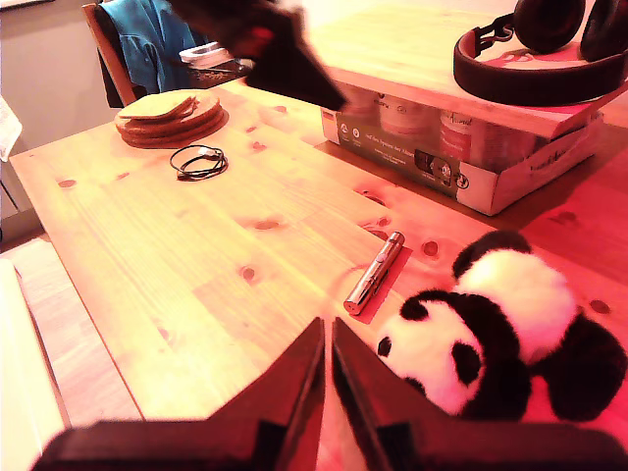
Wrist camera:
(1) How far from the camera would you say point column 534, row 159 is?
Solution: About 49cm
(2) Estimate the true distance between point column 217, row 134 and point column 497, row 338.
Solution: About 61cm
(3) I'm wondering how far point column 14, row 218 is from point column 534, row 159.
Solution: About 207cm
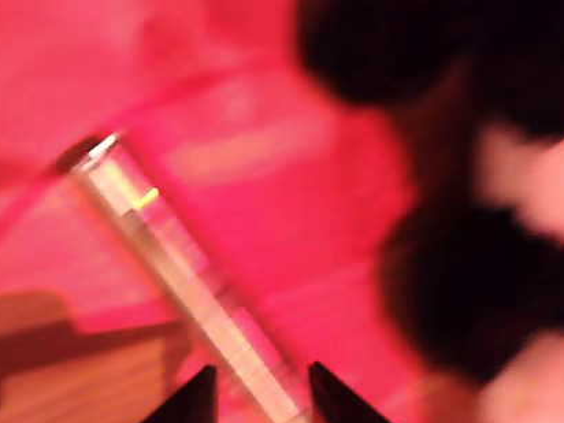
(4) How far from the camera would you say the pointer @ column 192, row 284 is?
Solution: About 16cm
(5) Estimate the true distance between the pointer @ column 192, row 284 and point column 129, row 416.
Solution: About 4cm
(6) I'm wondering how far point column 96, row 229 is from point column 108, row 408.
Solution: About 5cm
